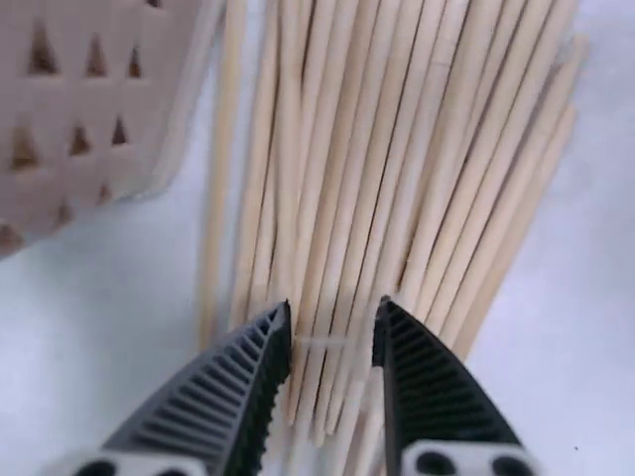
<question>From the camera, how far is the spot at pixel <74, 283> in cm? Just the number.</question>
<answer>15.4</answer>
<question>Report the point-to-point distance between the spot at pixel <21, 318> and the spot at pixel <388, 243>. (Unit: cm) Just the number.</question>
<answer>13.1</answer>
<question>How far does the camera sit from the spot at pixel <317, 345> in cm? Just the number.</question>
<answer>15.0</answer>
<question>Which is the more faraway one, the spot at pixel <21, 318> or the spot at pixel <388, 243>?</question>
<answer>spot at pixel <21, 318></answer>
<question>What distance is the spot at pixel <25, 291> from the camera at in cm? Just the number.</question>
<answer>15.6</answer>
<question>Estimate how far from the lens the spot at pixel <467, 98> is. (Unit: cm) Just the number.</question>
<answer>12.3</answer>
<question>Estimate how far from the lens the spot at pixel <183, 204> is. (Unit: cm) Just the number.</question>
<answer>14.2</answer>
